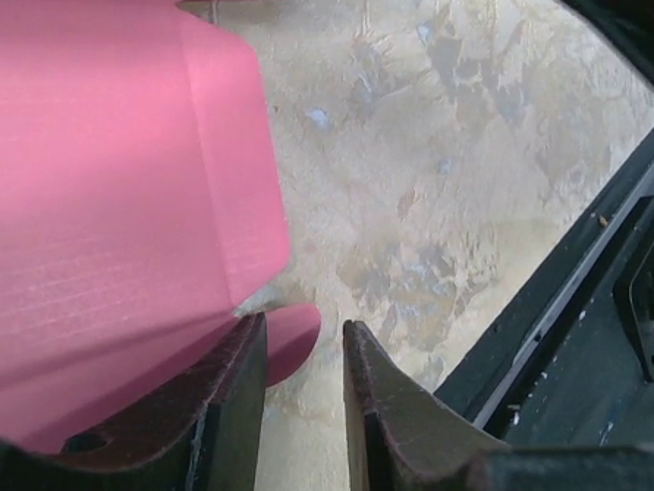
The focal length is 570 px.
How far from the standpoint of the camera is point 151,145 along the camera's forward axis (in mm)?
137

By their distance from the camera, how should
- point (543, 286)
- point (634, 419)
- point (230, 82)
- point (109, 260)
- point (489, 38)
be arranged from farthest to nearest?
point (634, 419)
point (543, 286)
point (489, 38)
point (230, 82)
point (109, 260)

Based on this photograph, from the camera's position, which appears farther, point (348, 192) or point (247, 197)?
point (348, 192)

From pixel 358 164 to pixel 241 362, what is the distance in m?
0.100

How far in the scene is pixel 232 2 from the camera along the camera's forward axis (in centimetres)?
15.9

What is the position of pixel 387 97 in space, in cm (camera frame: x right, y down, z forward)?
(2.2, -5.4, 20.6)

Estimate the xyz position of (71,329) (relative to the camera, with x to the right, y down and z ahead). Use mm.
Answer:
(-53, 17, 120)

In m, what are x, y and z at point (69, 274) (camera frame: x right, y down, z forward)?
(-0.054, 0.006, 0.121)

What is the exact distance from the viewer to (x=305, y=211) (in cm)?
17.3

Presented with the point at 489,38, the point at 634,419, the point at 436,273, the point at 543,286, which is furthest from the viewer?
the point at 634,419

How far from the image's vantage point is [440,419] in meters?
0.083

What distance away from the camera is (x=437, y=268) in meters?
0.220

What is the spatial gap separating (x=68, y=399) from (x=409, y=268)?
124 millimetres

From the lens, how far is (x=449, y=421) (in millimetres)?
83

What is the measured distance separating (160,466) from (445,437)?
0.036 meters

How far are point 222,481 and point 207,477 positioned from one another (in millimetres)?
12

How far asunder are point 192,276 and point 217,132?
39mm

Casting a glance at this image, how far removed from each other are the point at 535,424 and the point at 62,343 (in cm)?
21.4

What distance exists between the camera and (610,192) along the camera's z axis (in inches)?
15.12

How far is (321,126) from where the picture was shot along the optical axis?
7.12 inches

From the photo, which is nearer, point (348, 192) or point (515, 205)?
point (348, 192)

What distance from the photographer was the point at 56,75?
0.122 metres
